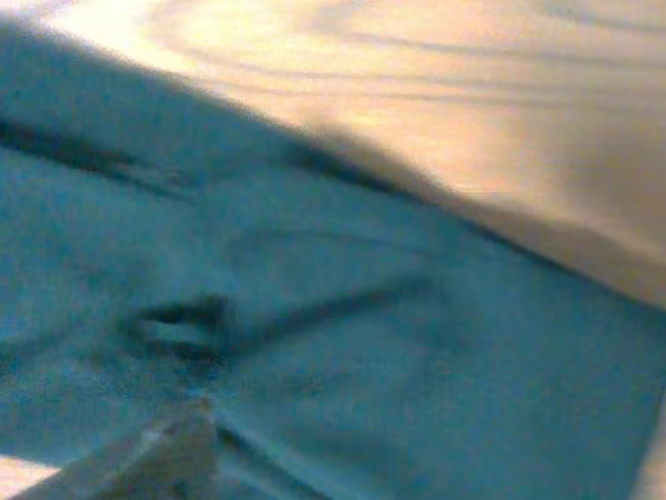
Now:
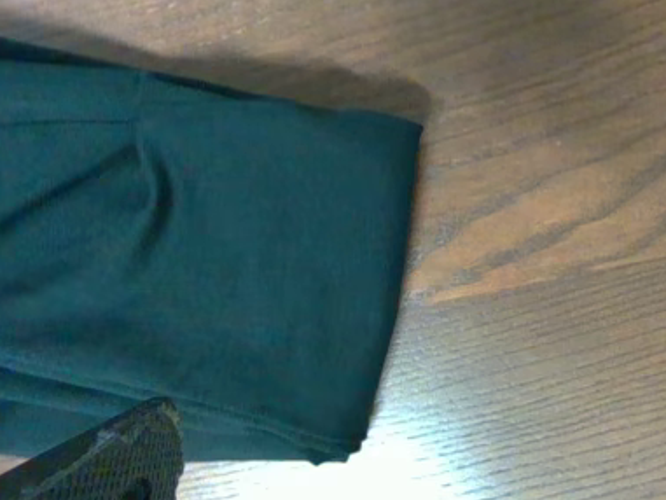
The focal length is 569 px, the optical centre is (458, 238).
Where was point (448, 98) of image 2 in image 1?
out of view
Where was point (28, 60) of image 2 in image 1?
[347, 176]
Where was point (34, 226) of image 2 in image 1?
[325, 330]
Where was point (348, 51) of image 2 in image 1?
[635, 238]
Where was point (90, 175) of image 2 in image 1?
[384, 296]
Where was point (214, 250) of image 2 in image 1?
[481, 396]
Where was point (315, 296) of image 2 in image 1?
[564, 466]
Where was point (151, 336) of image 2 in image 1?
[407, 465]
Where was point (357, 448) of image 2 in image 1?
out of view
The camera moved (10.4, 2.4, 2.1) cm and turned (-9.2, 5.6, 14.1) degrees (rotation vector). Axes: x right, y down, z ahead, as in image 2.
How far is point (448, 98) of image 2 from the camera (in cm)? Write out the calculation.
In image 1: out of view, so can't triangulate
Depth ≈ 26.3 cm
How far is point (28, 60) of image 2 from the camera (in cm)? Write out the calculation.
In image 1: (347, 176)
Lens distortion: small
Without the rotation = (347, 176) rotated by (9.2, -5.6, -14.1) degrees = (260, 117)
Parallax in x = 260 - 28 = 232 px
Pixels from centre = 260 - 458 = -198 px
Depth = (focal length * move right - pixels from centre * move ahead) / parallax = (569 * 10.4 - (-198) * 2.1) / 232 = (5917.6 - (-415.8)) / 232 = 6333.4 / 232 = 27.3 cm
